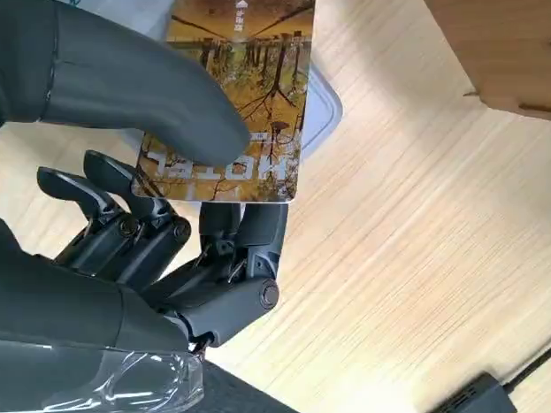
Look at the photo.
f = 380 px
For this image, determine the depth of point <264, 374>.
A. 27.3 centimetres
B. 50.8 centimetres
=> A
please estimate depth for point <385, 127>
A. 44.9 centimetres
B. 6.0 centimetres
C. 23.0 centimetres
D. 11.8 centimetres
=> C
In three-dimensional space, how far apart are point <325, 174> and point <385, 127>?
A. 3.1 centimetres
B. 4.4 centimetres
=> B
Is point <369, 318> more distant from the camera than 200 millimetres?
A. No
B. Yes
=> B
